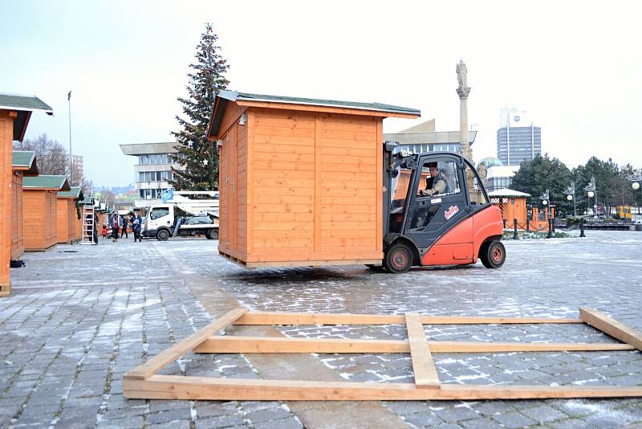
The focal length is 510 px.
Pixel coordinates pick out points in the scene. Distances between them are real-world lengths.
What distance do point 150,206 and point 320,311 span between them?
28.1 meters

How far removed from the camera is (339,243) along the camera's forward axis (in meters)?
9.45

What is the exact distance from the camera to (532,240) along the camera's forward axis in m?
25.4

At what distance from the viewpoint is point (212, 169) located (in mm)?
38281

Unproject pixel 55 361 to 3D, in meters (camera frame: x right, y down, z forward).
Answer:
(-2.19, 1.22, 4.23)

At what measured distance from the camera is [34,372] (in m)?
3.95

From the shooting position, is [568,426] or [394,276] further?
[394,276]

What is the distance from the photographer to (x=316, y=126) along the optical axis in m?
9.27

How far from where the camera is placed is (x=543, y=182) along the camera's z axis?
64250 millimetres

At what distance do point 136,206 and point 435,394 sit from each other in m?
73.5

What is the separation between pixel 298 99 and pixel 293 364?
233 inches

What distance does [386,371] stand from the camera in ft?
12.7

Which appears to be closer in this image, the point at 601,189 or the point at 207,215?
the point at 207,215

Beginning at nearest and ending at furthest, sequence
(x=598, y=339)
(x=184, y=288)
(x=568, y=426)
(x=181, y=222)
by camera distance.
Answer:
(x=568, y=426)
(x=598, y=339)
(x=184, y=288)
(x=181, y=222)

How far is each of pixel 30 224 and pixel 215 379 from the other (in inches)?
769

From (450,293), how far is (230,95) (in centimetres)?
499

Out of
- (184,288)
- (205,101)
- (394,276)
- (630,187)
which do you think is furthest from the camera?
(630,187)

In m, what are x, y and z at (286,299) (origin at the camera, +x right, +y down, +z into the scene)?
(-0.52, 1.25, 7.58)

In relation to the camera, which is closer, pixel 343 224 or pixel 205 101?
pixel 343 224

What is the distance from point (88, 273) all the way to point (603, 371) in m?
10.4

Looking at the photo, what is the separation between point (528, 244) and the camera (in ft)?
72.3

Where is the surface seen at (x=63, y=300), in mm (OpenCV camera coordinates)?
(-3714, 1246, 7391)

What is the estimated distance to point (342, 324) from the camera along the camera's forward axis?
18.1ft
